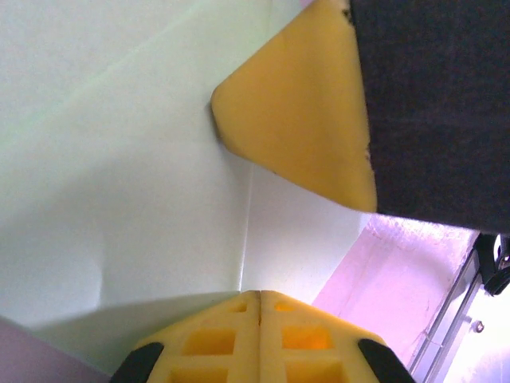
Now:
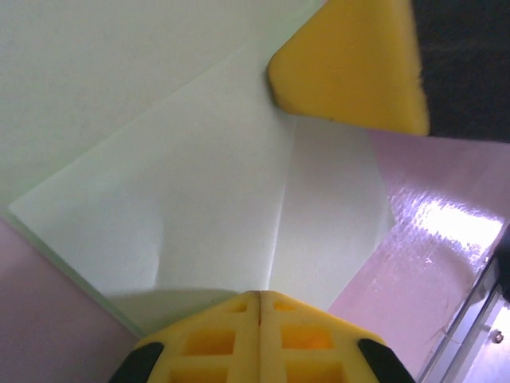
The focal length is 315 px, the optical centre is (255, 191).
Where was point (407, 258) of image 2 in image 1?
[383, 270]
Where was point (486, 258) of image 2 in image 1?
[465, 254]
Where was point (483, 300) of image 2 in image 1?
[464, 293]
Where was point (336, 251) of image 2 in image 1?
[303, 279]
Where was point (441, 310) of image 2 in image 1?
[422, 313]
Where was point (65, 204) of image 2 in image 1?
out of view
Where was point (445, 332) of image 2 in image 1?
[426, 333]
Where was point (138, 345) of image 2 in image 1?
on the gripper
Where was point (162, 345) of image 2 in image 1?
on the gripper
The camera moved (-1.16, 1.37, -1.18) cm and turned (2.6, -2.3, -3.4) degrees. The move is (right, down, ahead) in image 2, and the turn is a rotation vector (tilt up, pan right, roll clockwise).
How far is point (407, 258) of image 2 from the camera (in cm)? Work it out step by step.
In image 1: (383, 270)
Lens distortion: small
Without the rotation = (383, 270) rotated by (-2.6, 2.3, 3.4) degrees = (394, 295)
Disparity in y = 295 - 258 = 37 px
Pixels from centre = 295 - 191 = 104 px
Depth = (focal length * move down - pixels from centre * move ahead) / disparity = (315 * 1.37 - 104 * (-1.18)) / 37 = (431.55 - (-122.72)) / 37 = 554.27 / 37 = 15.0 cm
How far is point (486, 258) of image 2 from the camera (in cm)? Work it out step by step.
In image 1: (465, 254)
Lens distortion: small
Without the rotation = (465, 254) rotated by (-2.6, 2.3, 3.4) degrees = (482, 284)
Disparity in y = 284 - 258 = 26 px
Pixels from centre = 284 - 191 = 93 px
Depth = (focal length * move down - pixels from centre * move ahead) / disparity = (315 * 1.37 - 93 * (-1.18)) / 26 = (431.55 - (-109.74)) / 26 = 541.29 / 26 = 20.8 cm
